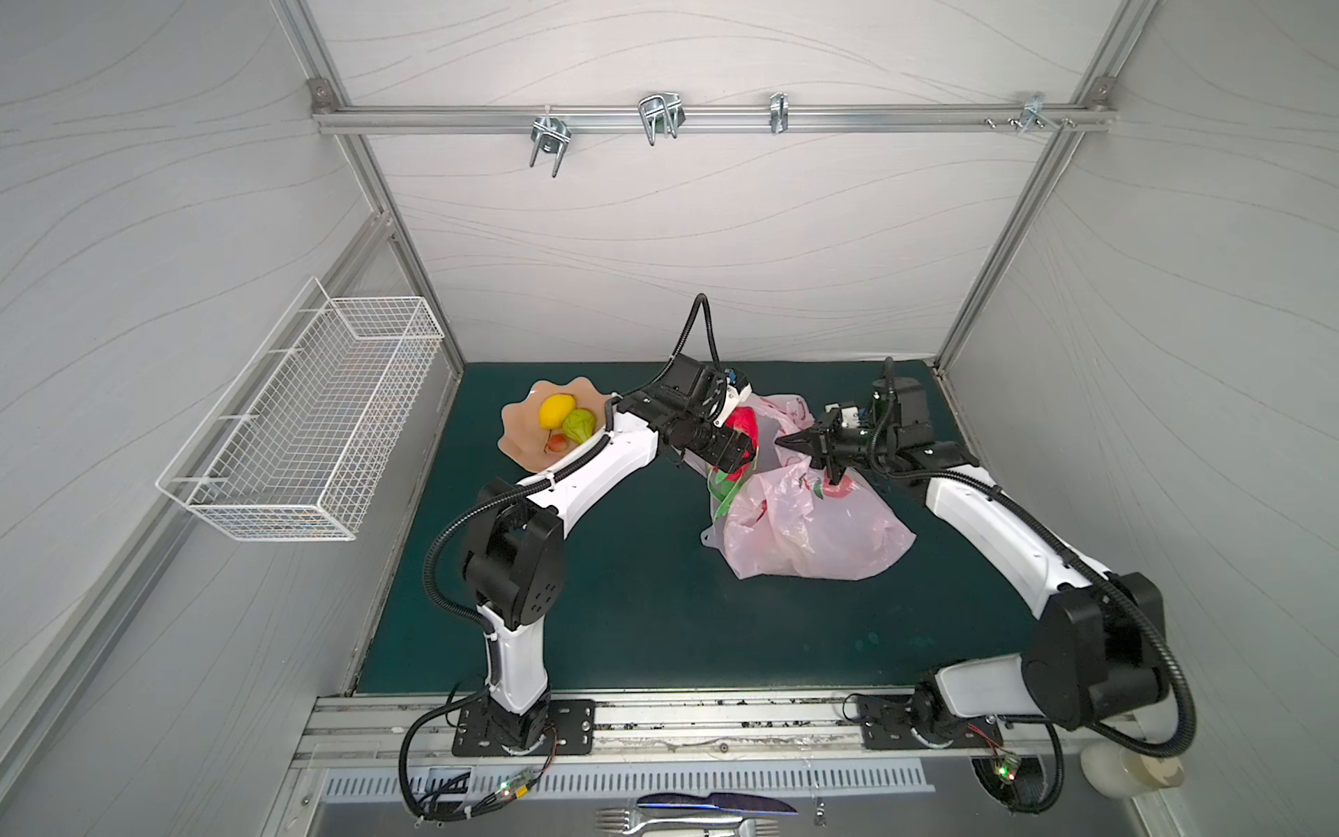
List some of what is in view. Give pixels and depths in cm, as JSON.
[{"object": "yellow lemon", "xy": [551, 413], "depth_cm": 108.4}]
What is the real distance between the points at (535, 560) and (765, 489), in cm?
38.9
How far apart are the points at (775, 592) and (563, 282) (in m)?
0.750
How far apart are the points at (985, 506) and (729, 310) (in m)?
0.741
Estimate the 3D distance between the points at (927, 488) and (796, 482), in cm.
19.0
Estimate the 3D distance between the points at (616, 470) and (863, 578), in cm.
48.9
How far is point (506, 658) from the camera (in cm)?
56.7
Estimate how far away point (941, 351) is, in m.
1.264
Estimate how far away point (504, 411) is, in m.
1.061
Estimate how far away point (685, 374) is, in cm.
71.1
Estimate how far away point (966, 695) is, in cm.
61.5
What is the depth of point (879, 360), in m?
1.313
